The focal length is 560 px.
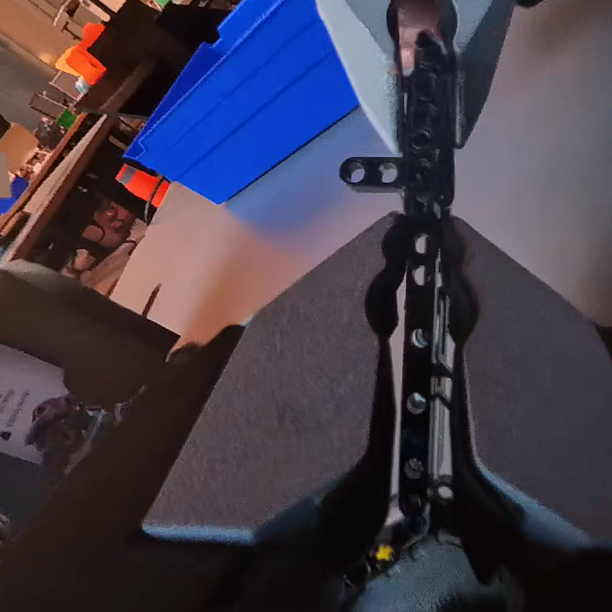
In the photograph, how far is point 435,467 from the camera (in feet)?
0.406

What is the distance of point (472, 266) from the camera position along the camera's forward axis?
0.345 feet

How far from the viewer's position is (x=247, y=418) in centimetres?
8.3

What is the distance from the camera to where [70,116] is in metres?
5.217

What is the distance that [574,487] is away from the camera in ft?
0.214

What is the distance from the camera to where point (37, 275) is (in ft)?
1.471

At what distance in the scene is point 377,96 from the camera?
0.157 m

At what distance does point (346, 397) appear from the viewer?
83 millimetres

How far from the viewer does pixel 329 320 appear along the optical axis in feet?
0.321
